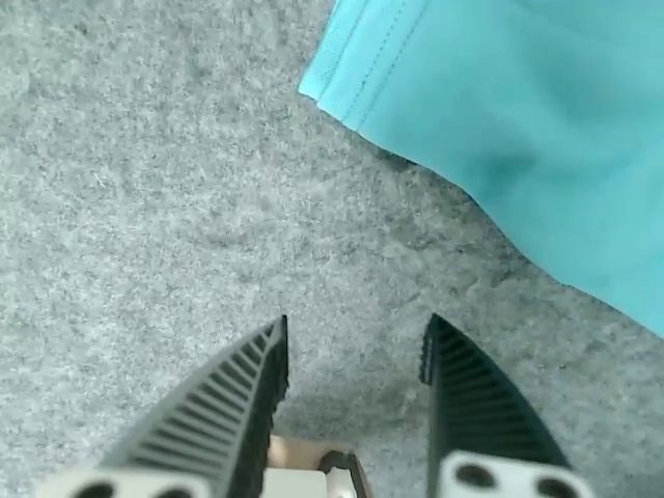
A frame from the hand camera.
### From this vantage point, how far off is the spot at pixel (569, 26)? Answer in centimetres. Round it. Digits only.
15

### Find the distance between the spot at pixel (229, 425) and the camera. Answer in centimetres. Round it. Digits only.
9

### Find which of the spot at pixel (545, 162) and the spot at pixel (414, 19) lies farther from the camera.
spot at pixel (545, 162)

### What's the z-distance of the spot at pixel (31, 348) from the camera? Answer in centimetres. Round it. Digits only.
20

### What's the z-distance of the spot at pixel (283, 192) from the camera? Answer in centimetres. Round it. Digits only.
17

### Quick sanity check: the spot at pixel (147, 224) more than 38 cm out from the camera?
no

